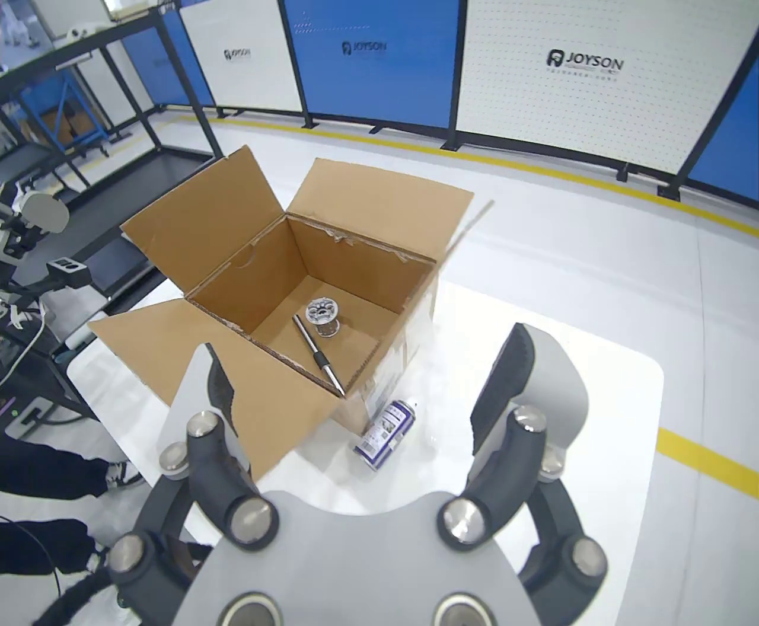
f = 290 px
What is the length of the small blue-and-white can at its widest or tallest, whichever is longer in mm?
About 95 mm.

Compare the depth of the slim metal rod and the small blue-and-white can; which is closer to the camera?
The small blue-and-white can, it seems.

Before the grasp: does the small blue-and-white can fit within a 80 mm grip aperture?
yes

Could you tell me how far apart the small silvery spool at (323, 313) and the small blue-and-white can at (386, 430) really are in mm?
It's about 222 mm.

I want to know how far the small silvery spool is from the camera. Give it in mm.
Close to 504 mm.

